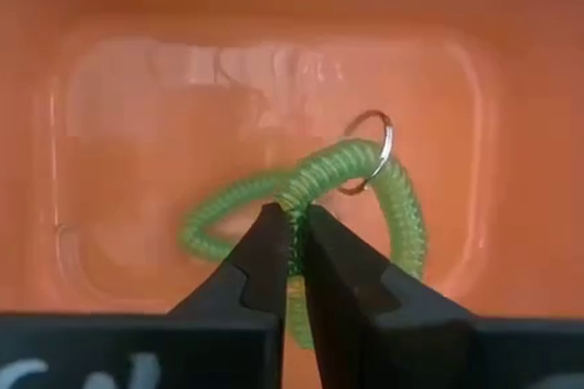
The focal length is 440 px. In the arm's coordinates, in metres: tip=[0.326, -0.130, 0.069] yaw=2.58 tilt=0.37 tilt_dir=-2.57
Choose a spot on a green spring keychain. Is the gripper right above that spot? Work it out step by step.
Green spring keychain: pixel (353, 158)
Going straight down, the gripper lands at: (252, 207)
Gap right in the image ≈ 0.018 m
Gap up in the image ≈ 0.020 m
Image right, in the arm's axes = (cos(yaw), sin(yaw)) = (cos(2.58), sin(2.58)) = (-0.846, 0.533)
Image up, in the arm's axes = (-sin(yaw), cos(yaw)) = (-0.533, -0.846)
Move = gap right * image right + gap up * image up = 0.018 * (-0.846, 0.533) + 0.020 * (-0.533, -0.846) = (-0.026, -0.007) m
New position = tip + move = (0.326, -0.130) + (-0.026, -0.007) = (0.300, -0.137) m
Length of the move = sqrt((-0.026)^2 + (-0.007)^2) = 0.027 m
Lined up (within 0.02 m)? 0.027 >= 0.02, so no
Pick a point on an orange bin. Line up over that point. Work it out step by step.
Orange bin: pixel (131, 74)
Going straight down, the gripper lands at: (252, 207)
Gap right in the image ≈ -0.046 m
Gap up in the image ≈ 0.051 m
Image right, in the arm's axes = (cos(yaw), sin(yaw)) = (cos(2.58), sin(2.58)) = (-0.846, 0.533)
Image up, in the arm's axes = (-sin(yaw), cos(yaw)) = (-0.533, -0.846)
Move = gap right * image right + gap up * image up = -0.046 * (-0.846, 0.533) + 0.051 * (-0.533, -0.846) = (0.012, -0.068) m
New position = tip + move = (0.326, -0.130) + (0.012, -0.068) = (0.338, -0.198) m
Length of the move = sqrt(0.012^2 + (-0.068)^2) = 0.069 m
Already lined up (within 0.02 m)? 0.069 >= 0.02, so no
